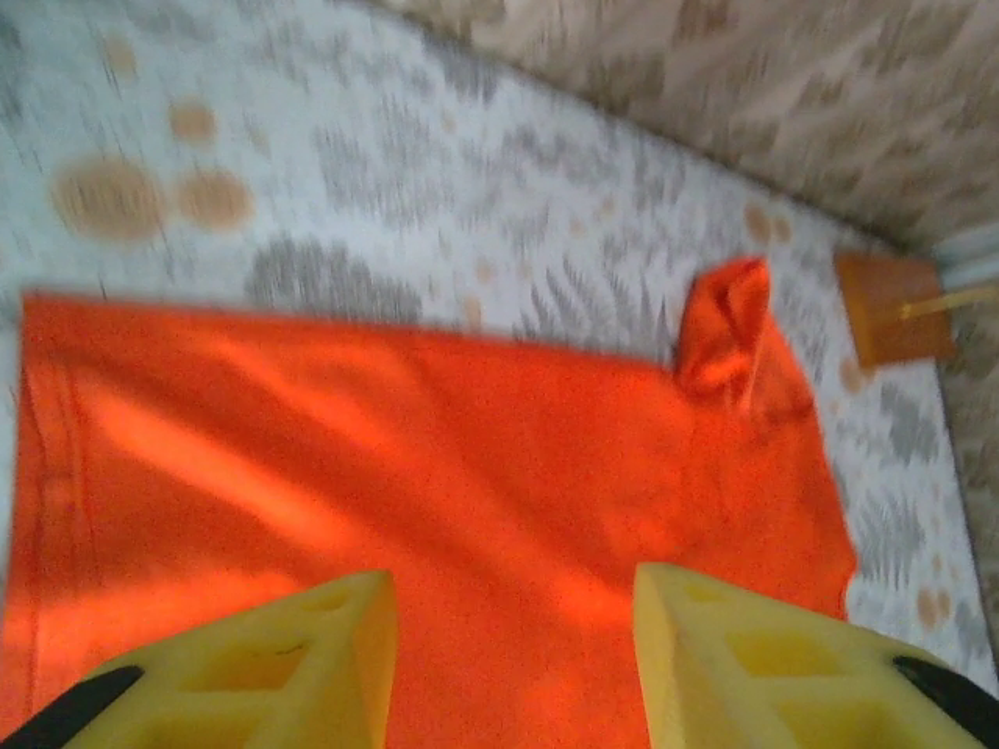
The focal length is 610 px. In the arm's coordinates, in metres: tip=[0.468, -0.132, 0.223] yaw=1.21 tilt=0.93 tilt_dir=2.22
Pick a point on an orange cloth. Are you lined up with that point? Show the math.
Orange cloth: pixel (216, 464)
Spot straight below the gripper: (235, 578)
Gap right in the picture ≈ -0.014 m
Gap up in the picture ≈ 0.046 m
Picture right, in the arm's axes = (cos(yaw), sin(yaw)) = (cos(1.21), sin(1.21)) = (0.353, 0.936)
Picture up, in the arm's axes = (-sin(yaw), cos(yaw)) = (-0.936, 0.353)
Move = gap right × picture right + gap up × picture up = -0.014 × (0.353, 0.936) + 0.046 × (-0.936, 0.353) = (-0.048, 0.003) m
Target = tip + move = (0.468, -0.132) + (-0.048, 0.003) = (0.420, -0.129) m
Distance to move = √((-0.048)² + 0.003²) = 0.048 m
Lined up (within 0.02 m)? 0.048 ≥ 0.02, so no
